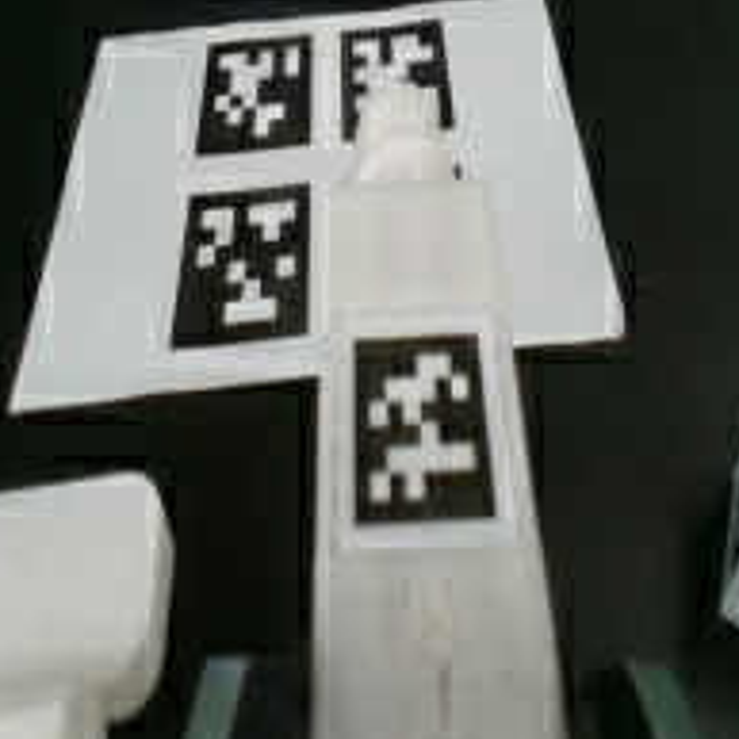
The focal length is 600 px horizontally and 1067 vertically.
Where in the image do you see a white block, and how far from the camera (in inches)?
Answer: (x=59, y=599), 6.1 in
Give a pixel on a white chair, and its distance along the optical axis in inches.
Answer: white chair not found
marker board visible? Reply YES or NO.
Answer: YES
